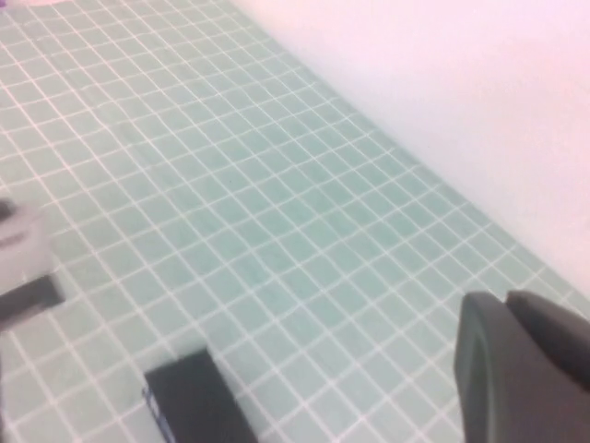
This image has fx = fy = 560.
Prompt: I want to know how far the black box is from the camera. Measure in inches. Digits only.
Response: 20.6

